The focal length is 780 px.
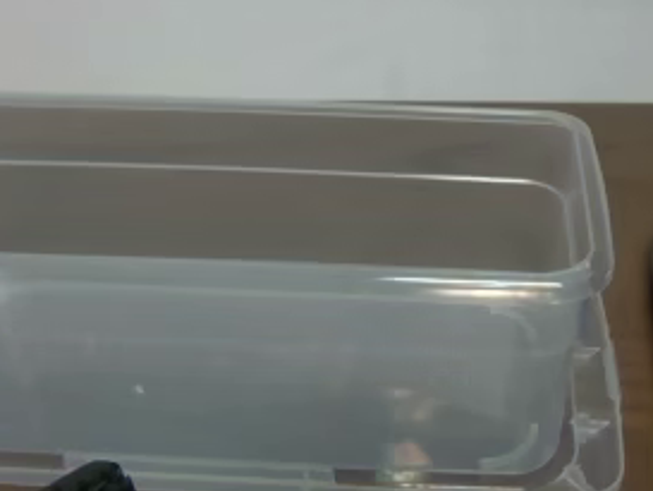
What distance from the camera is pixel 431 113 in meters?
0.350

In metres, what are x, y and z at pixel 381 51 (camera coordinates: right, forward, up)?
(0.045, 0.613, 0.153)

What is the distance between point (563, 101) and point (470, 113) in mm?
293

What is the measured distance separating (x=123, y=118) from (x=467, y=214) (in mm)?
181

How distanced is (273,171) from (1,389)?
155 mm

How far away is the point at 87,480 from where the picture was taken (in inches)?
3.76

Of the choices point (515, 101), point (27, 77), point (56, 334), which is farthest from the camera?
point (27, 77)

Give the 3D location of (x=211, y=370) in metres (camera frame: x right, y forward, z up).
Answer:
(-0.039, 0.294, -0.044)

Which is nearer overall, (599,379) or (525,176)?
(599,379)

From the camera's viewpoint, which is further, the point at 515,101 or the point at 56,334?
the point at 515,101

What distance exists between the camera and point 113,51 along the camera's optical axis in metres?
0.658

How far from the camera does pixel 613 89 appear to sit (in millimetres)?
591

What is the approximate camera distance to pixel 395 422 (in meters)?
0.292

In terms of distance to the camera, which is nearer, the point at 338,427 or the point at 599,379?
the point at 338,427

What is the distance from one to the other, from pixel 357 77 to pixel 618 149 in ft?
0.719

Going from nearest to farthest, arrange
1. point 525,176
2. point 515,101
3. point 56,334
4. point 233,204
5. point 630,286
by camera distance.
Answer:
point 56,334, point 525,176, point 630,286, point 233,204, point 515,101

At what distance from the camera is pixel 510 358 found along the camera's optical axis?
0.856 feet

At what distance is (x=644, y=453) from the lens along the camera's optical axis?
29.8 cm

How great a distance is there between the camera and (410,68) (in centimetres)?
61.6

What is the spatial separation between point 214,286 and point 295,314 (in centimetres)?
2.8

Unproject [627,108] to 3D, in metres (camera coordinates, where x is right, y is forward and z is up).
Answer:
(0.235, 0.576, 0.107)

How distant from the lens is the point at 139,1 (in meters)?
0.629

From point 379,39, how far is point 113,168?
260mm
